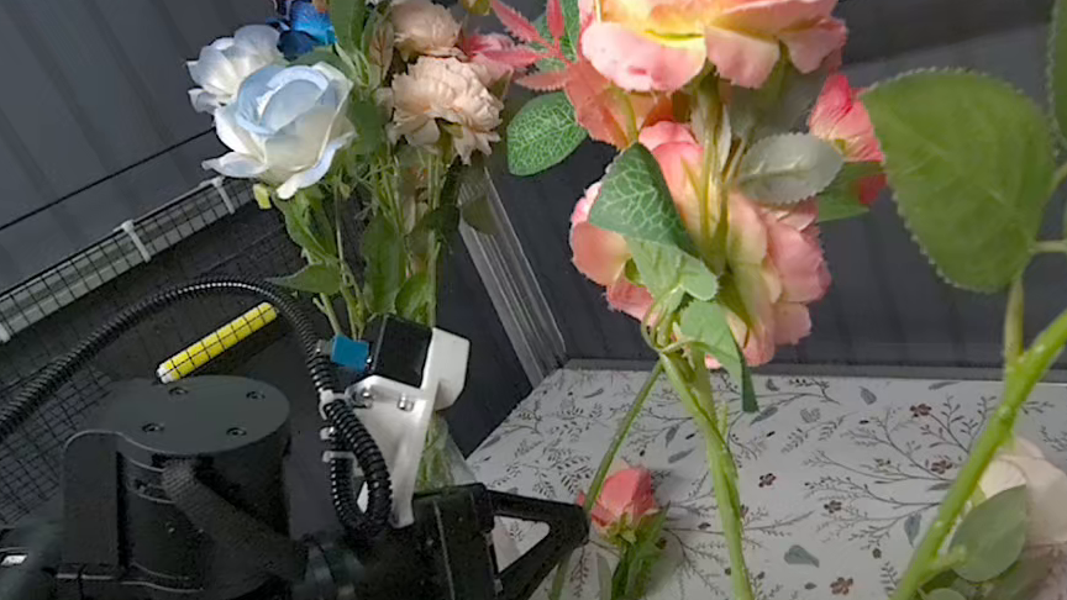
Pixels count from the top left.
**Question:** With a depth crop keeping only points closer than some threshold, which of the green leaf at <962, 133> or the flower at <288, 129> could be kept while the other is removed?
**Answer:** the green leaf

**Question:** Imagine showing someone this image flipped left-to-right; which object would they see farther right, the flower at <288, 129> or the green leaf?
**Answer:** the flower

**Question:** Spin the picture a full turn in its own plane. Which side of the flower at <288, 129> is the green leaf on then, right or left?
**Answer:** right

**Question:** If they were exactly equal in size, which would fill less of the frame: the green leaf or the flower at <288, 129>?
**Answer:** the flower

